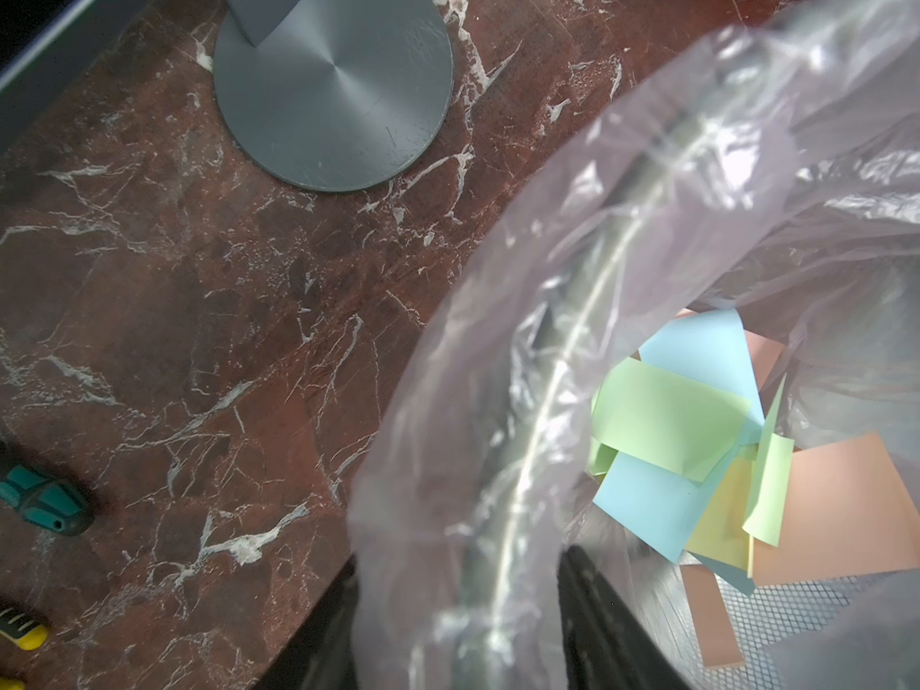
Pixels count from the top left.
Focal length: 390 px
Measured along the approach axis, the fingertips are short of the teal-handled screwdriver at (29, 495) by 13.8 cm.
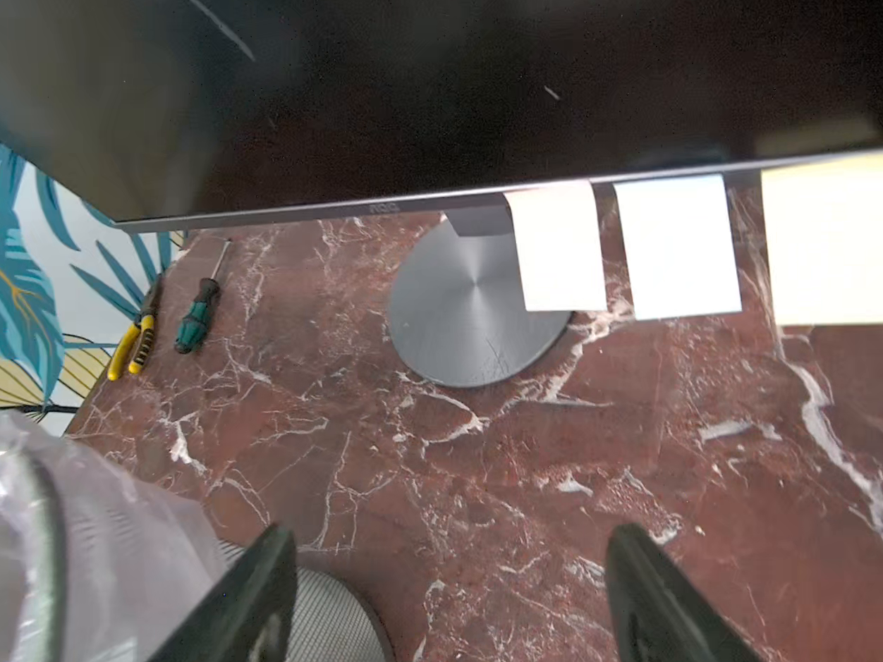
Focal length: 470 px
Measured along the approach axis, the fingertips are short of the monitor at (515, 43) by 16.5 cm.
